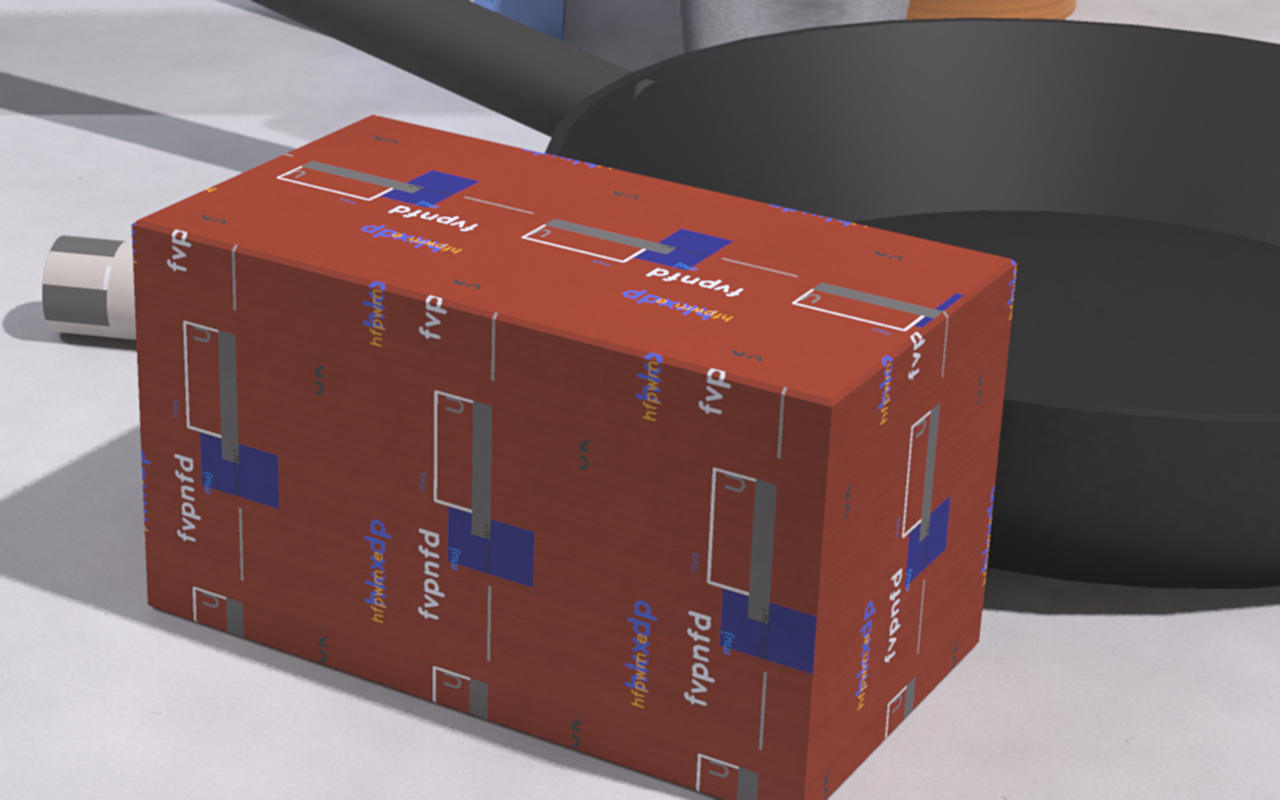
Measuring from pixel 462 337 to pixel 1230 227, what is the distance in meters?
0.295

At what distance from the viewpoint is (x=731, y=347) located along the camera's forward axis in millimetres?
412

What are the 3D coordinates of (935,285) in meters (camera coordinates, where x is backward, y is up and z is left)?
(-0.438, 0.018, -0.047)

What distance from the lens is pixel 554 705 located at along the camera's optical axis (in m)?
0.442

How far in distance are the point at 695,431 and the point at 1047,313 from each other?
0.724 feet

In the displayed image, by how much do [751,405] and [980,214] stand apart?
0.915 feet

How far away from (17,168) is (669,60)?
0.563 feet

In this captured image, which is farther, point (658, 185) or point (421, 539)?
point (658, 185)

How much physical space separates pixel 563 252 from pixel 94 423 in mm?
147

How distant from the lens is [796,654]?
41.4cm

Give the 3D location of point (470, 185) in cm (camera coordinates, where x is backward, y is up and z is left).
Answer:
(-47.3, 3.7, 2.9)

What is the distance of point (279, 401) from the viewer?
0.449 m

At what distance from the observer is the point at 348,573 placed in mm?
454

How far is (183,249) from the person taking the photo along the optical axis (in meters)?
0.448

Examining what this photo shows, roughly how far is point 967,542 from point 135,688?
142 millimetres

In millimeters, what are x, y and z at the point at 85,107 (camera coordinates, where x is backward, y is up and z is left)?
(-731, 78, 148)

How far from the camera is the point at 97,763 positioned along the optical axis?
0.435 metres

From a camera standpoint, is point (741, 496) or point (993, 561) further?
point (993, 561)

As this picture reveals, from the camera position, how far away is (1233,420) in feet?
1.517

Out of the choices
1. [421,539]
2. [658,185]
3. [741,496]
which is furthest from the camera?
[658,185]

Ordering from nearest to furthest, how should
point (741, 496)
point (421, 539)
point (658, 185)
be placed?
point (741, 496) < point (421, 539) < point (658, 185)

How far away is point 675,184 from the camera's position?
0.477 m
